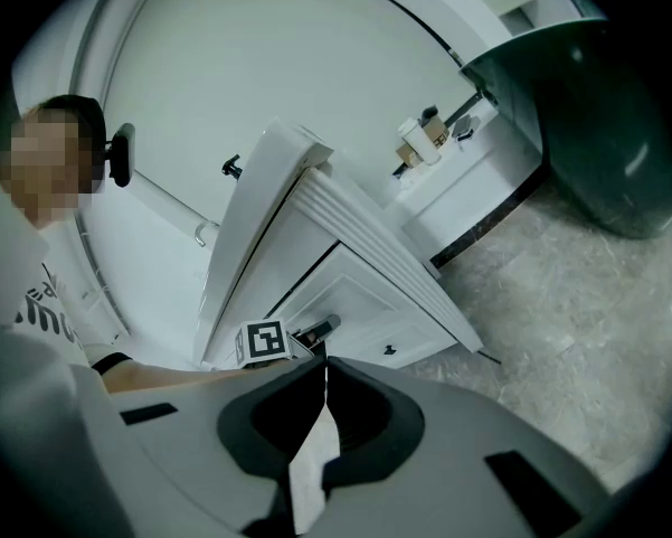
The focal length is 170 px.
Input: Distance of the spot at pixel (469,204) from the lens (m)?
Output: 0.592
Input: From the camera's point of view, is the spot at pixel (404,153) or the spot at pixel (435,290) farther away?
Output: spot at pixel (404,153)
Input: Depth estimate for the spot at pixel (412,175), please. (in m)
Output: 0.650
